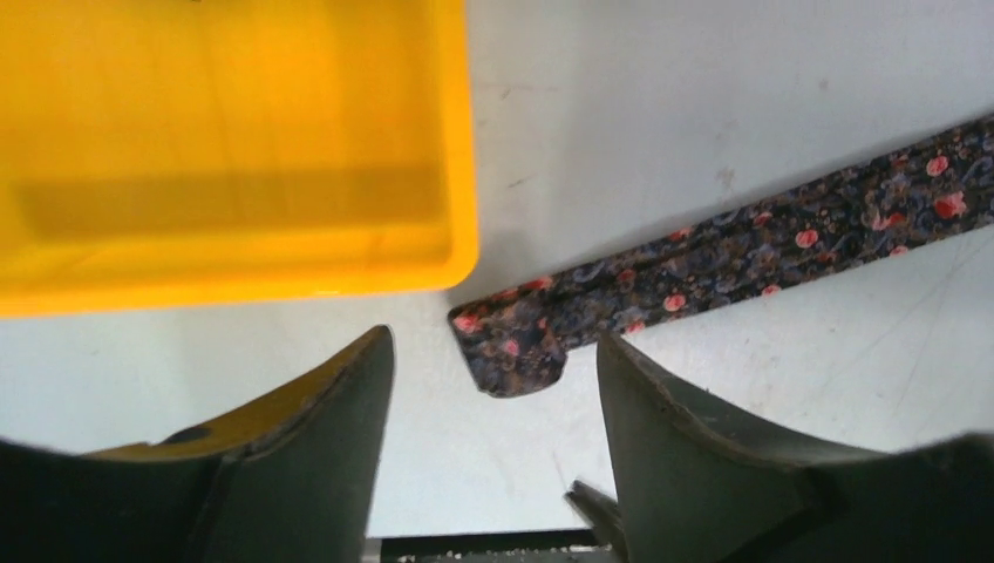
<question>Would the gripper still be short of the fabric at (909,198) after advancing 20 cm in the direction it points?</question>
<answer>No</answer>
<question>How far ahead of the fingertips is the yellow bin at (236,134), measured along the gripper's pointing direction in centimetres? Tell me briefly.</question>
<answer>Approx. 13.9 cm.</answer>
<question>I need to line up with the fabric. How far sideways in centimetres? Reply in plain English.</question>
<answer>24.8 cm to the right to line up with the fabric.</answer>
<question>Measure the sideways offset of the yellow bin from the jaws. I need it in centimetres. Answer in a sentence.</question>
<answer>My estimate is 13.1 cm to the left.</answer>
